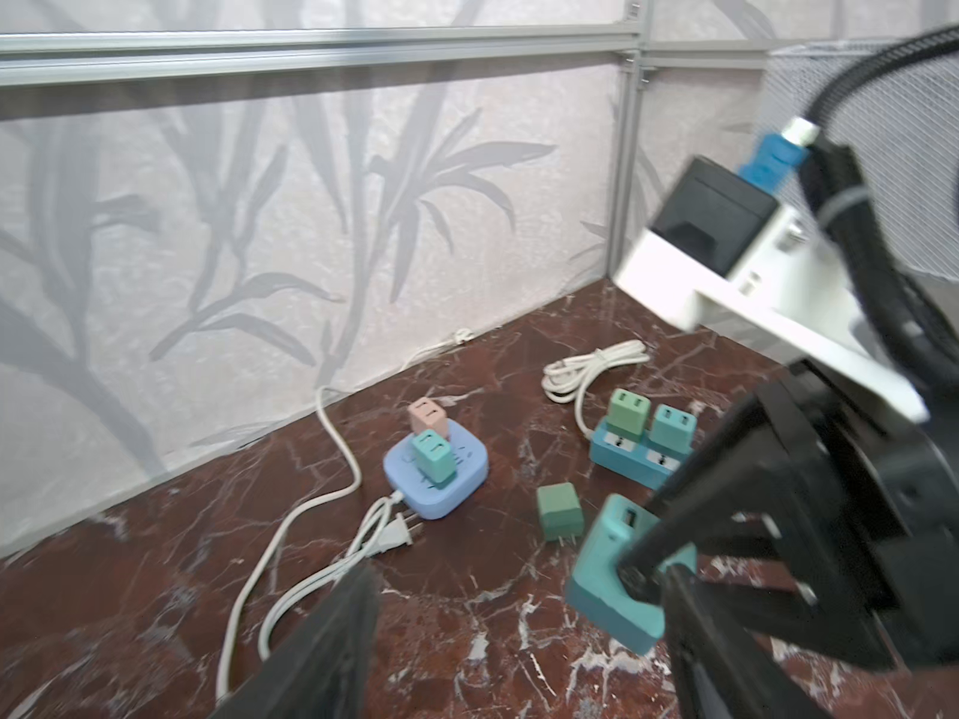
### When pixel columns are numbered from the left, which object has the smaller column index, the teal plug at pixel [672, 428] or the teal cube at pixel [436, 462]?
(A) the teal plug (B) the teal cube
(B) the teal cube

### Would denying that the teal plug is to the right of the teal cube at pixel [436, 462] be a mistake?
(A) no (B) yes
(B) yes

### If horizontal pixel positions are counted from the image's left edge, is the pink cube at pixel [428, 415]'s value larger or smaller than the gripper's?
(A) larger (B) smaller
(B) smaller

